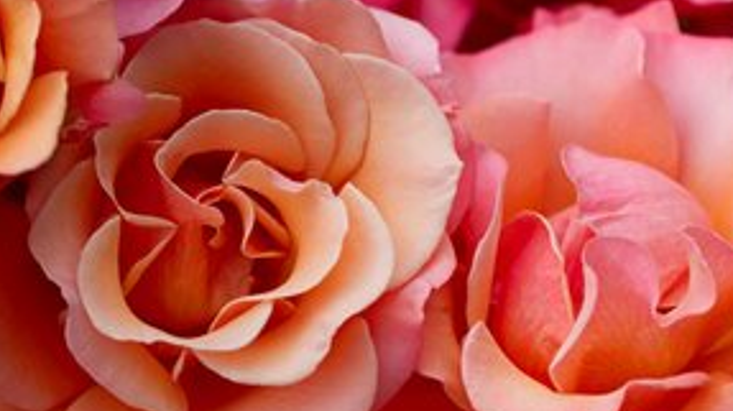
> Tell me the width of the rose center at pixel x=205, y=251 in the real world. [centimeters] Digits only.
2.3
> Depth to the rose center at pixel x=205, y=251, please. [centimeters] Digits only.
53.7
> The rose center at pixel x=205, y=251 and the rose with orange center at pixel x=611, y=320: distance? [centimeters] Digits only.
5.9
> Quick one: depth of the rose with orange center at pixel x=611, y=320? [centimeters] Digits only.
54.2
